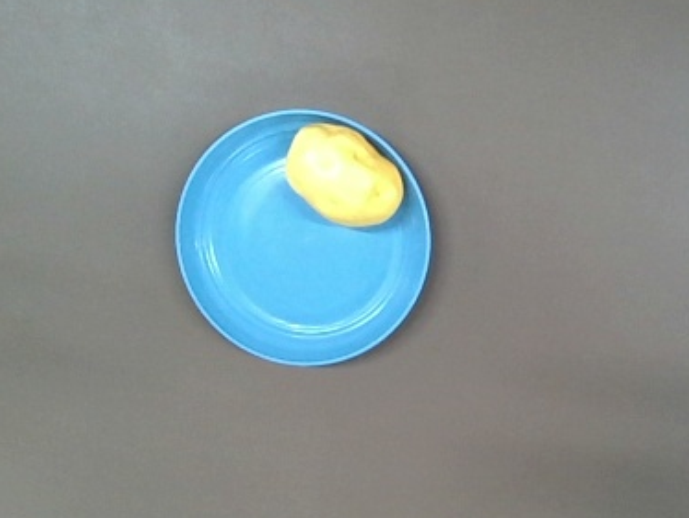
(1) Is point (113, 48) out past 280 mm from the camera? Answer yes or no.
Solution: Yes.
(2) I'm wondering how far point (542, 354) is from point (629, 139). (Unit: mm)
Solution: Around 183 mm.
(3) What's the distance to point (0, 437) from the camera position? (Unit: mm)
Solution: Around 637 mm.
